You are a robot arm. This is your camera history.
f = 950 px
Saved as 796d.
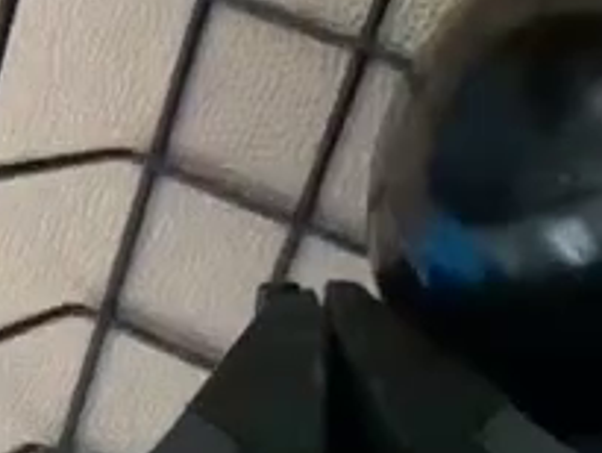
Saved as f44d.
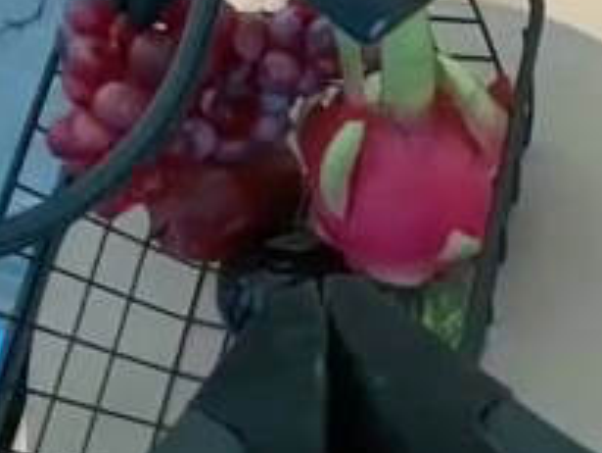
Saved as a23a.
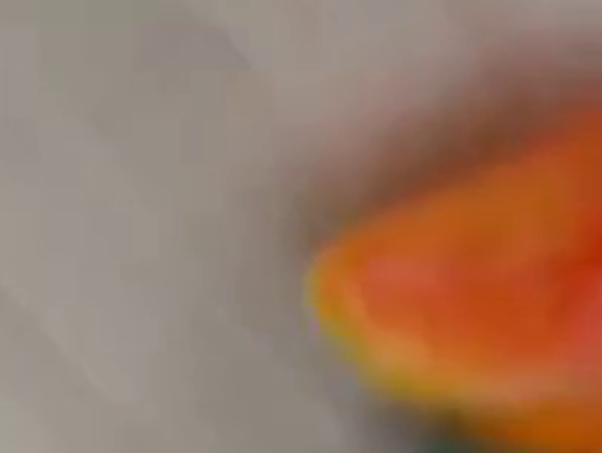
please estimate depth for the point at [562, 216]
22 centimeters
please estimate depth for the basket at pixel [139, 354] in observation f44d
51 centimeters
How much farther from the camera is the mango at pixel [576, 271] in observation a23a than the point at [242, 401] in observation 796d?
15 centimeters
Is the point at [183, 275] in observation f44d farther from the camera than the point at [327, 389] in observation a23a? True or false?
true
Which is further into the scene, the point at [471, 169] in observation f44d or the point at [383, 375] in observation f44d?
the point at [471, 169] in observation f44d
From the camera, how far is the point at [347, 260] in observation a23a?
24 centimeters
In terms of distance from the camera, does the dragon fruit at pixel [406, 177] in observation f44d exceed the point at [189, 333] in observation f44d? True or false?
false
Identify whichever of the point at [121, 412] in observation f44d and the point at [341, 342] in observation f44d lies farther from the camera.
the point at [121, 412] in observation f44d
